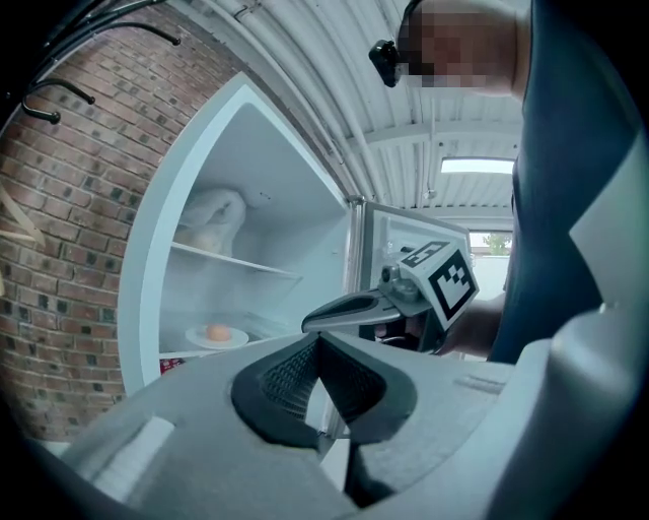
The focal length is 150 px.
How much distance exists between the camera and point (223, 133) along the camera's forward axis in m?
0.205

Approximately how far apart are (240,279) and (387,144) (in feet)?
6.380

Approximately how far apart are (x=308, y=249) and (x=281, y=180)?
0.262 meters

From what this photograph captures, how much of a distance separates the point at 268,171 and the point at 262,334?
1.866 feet

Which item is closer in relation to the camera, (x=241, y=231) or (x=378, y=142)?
(x=241, y=231)

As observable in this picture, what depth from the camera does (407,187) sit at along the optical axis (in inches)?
93.56

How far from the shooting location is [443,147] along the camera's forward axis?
4.656 feet

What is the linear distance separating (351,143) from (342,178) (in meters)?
0.500

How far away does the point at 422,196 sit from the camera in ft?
8.226

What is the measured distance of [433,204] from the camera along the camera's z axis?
8.781ft

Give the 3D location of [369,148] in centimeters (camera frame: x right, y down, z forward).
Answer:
(53.2, -128.3, 153.2)

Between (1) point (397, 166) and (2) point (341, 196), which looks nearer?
(2) point (341, 196)

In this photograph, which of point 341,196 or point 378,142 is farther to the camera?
point 378,142

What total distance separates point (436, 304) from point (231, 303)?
0.676 m

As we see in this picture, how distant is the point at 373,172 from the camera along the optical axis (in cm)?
175.2

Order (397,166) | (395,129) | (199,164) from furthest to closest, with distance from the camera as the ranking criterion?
(397,166) > (395,129) > (199,164)

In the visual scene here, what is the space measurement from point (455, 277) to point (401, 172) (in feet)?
8.484

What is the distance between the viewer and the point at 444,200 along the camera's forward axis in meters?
2.475

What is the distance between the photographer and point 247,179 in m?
0.346

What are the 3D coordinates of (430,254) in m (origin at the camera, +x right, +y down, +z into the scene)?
(0.124, -0.004, 0.157)

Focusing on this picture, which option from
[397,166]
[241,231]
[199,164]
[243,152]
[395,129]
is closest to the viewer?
[199,164]

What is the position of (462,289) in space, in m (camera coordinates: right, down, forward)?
(0.160, 0.037, 0.139)

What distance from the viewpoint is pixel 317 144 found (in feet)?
4.781
